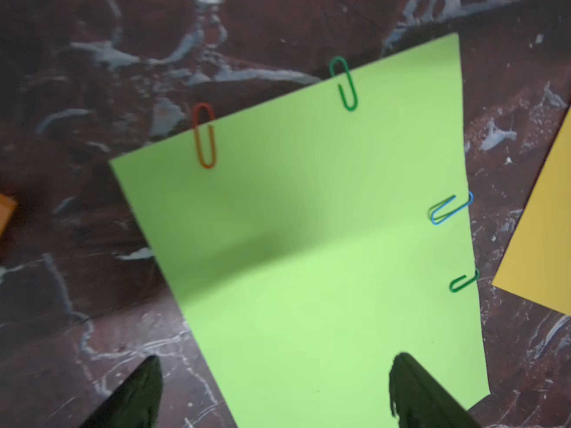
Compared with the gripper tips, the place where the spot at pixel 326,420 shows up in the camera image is lower.
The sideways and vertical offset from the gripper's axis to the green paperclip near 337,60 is 2.5 cm right and 8.1 cm up.
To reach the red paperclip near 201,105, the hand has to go left.
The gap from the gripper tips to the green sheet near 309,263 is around 5.0 cm.
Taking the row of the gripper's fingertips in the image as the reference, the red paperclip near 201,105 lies above it.
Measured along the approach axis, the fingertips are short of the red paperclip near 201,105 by 5.2 cm.
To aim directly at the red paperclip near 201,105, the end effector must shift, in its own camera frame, up.
